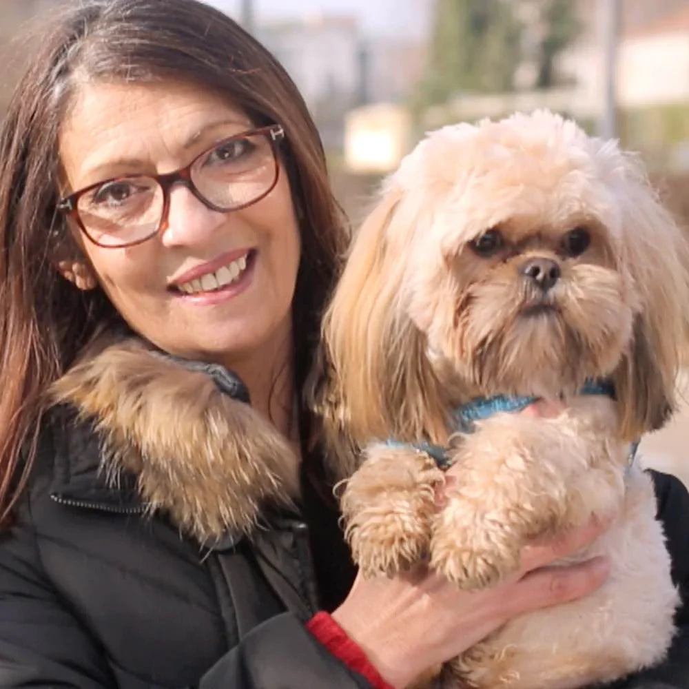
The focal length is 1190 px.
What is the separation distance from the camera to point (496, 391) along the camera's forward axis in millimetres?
2086

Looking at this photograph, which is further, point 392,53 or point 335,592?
point 392,53

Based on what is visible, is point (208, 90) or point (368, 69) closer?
point (208, 90)

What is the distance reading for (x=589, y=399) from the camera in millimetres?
2074

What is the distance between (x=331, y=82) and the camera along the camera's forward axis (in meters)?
43.0

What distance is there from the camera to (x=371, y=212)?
87.4 inches

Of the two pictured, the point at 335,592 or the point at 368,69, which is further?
the point at 368,69

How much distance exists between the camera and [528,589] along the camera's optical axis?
79.2 inches

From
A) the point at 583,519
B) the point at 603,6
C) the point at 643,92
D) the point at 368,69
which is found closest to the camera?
the point at 583,519

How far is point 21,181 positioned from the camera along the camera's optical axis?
2283mm

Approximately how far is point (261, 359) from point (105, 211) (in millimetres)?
461

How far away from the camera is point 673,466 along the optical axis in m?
6.76

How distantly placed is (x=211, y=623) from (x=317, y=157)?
3.21 ft

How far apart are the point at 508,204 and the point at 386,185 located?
348mm

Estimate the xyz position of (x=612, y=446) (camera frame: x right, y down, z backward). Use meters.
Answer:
(0.46, 0.18, -2.04)

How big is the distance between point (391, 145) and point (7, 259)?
27611 mm

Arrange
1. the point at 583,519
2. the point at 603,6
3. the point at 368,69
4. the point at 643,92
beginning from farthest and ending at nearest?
the point at 368,69 > the point at 643,92 > the point at 603,6 > the point at 583,519

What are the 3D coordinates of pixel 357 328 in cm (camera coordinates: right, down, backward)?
(2, -3, -215)

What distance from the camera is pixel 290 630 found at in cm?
188

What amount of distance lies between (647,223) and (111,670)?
3.94 feet

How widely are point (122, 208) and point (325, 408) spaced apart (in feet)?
1.80

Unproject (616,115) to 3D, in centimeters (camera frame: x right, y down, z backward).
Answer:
(273, -230, -1194)

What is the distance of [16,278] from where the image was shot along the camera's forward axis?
2.28 meters
